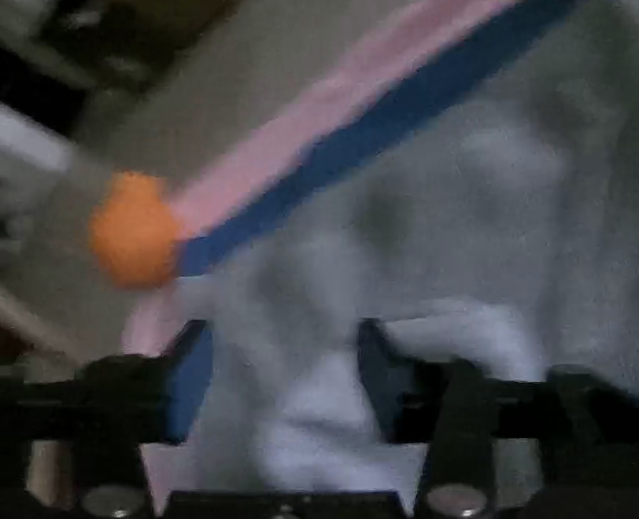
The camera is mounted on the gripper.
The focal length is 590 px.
Operator: Give an estimate of the distance between pixel (241, 31) and pixel (386, 226). Report lengths in cm. Leave out the unit.
Robot: 181.7
Operator: Compute the depth of pixel (261, 383) in camera coordinates. Report lengths in cm. Leave out the unit.
Robot: 38.1
Operator: the depth at pixel (241, 31) (cm)? Leave out the unit.
Robot: 195.2
